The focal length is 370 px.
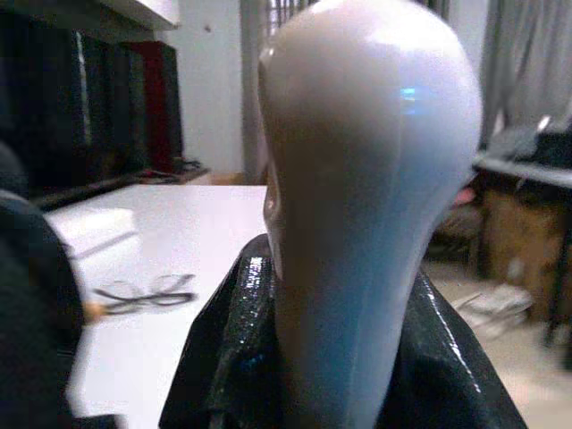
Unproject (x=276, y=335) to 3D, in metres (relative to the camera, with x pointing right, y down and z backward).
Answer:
(-0.002, 0.020, -0.060)

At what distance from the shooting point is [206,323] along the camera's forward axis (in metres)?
0.062

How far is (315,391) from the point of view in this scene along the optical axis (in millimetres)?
58

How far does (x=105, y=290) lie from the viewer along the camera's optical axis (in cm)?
54.5

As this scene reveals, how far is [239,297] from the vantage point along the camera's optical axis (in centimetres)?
6.4

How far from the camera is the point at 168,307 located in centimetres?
49.7

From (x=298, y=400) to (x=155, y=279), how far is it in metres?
0.568

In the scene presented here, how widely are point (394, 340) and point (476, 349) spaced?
1.4cm

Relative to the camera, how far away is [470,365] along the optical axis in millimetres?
56

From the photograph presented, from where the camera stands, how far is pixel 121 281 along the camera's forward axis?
57.7 cm

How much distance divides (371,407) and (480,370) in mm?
18

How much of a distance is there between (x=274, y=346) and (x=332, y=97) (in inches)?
1.55

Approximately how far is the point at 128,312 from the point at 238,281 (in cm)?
47.5

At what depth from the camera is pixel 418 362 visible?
0.055m

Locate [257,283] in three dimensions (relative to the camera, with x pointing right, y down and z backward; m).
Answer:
(-0.006, 0.013, -0.066)

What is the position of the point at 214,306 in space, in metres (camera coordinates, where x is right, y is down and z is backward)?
(-0.014, 0.017, -0.067)

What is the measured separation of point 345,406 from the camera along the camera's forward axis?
0.187 feet
